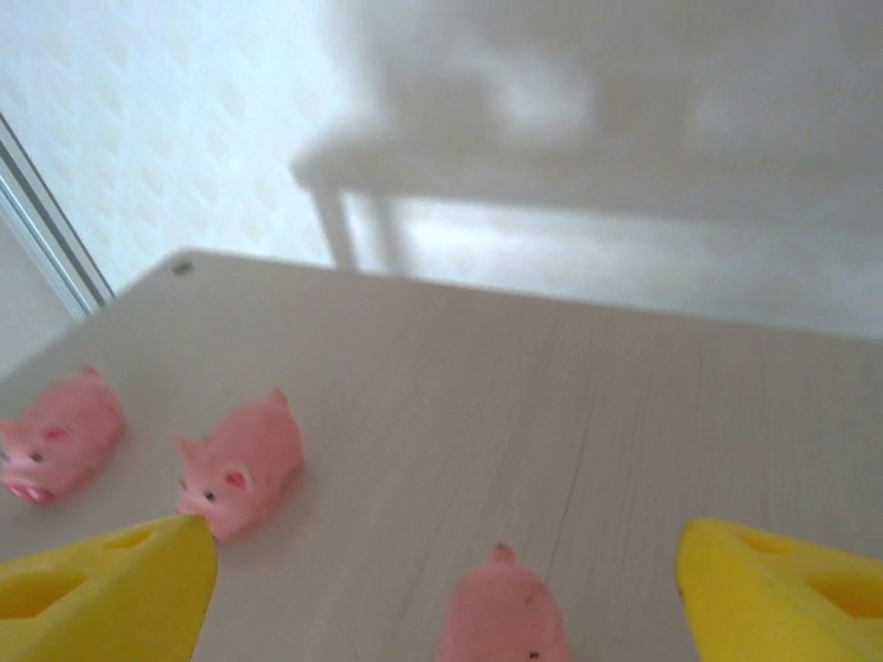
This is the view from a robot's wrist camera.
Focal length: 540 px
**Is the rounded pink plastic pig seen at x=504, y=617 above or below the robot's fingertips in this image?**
below

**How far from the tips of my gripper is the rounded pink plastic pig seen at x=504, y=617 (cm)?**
approximately 4.3 cm

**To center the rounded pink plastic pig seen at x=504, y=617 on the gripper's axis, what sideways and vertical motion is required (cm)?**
1.4 cm right, 3.8 cm down

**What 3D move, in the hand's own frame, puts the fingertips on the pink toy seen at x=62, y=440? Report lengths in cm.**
13.5 cm left, 4.1 cm down, 8.6 cm forward

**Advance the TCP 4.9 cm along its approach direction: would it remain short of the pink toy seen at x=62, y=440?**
yes

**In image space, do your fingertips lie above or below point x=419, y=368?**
below

